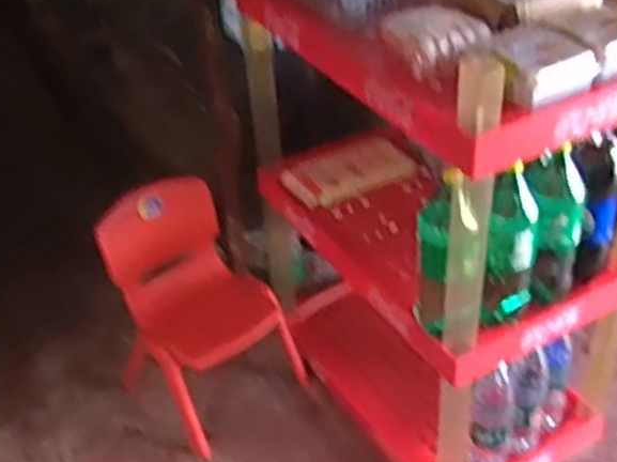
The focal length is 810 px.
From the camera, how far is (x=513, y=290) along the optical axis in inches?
53.92

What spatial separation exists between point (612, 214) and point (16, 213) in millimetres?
1730

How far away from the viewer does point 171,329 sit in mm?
1699

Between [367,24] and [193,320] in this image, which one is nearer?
[367,24]

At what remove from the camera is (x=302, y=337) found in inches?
75.52

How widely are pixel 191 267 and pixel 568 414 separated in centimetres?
87.4

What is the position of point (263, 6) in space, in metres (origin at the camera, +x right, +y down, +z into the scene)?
(-0.074, -0.386, 1.517)

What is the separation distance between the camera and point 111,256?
66.83 inches

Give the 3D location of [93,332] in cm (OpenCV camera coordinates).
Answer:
(-52.7, 25.6, 204.8)

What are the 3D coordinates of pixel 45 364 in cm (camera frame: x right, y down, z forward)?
(-62.4, 32.3, 197.7)

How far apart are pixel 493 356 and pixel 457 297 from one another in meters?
0.171

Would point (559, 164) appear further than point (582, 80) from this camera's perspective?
Yes

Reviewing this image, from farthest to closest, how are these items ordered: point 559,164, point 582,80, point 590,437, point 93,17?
point 93,17
point 590,437
point 559,164
point 582,80

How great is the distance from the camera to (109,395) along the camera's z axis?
1908mm

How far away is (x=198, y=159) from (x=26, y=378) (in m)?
0.741

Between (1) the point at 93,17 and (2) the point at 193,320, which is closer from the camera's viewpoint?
(2) the point at 193,320

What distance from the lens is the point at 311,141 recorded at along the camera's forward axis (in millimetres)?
1762

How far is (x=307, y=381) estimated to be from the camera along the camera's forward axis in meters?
1.873

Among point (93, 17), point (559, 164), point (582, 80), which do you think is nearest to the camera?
point (582, 80)

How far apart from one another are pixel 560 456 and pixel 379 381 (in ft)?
1.401

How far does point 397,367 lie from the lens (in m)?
1.761

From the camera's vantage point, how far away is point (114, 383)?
193.3 centimetres

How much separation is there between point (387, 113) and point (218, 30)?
0.540 m
